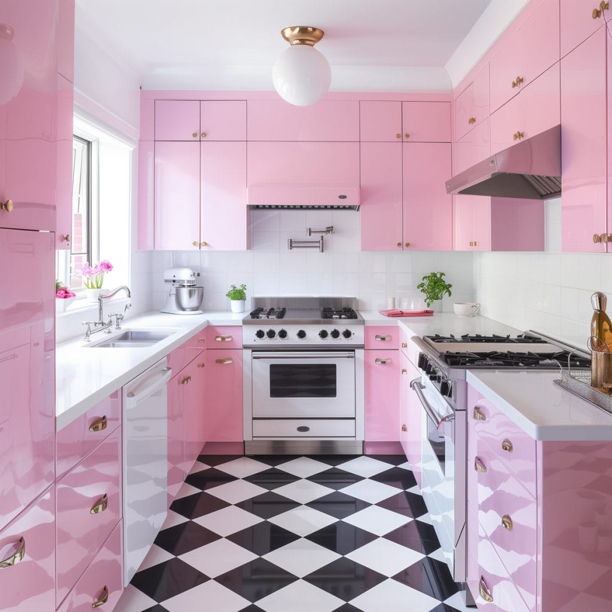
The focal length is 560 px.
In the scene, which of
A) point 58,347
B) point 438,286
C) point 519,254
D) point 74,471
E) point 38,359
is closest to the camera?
point 38,359

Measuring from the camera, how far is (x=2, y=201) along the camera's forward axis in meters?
1.22

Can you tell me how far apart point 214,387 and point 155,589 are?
158cm

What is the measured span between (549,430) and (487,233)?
1.88 meters

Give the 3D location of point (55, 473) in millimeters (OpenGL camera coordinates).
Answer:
(-677, -451, -1503)

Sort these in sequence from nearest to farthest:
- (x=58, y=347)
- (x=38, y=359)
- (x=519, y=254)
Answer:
1. (x=38, y=359)
2. (x=58, y=347)
3. (x=519, y=254)

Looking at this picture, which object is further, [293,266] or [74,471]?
[293,266]

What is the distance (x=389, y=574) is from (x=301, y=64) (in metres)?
2.59

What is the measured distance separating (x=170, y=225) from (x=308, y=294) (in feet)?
3.74

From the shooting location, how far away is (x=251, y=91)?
150 inches

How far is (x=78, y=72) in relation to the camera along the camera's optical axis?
2.85 metres

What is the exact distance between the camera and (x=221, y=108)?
12.5 feet

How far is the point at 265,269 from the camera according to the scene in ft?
13.9

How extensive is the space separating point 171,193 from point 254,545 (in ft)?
7.83

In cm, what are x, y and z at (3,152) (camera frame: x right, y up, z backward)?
(-66, 34, -122)

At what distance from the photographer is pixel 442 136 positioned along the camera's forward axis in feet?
12.6

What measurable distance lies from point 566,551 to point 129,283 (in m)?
3.15

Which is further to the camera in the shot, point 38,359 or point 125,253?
point 125,253

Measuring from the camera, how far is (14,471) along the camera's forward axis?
1.27m

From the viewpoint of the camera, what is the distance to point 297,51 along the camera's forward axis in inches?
121

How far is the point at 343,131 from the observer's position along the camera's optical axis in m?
3.83

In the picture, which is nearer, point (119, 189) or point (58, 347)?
point (58, 347)

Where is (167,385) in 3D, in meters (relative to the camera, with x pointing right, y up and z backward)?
(-0.68, -0.39, -2.73)
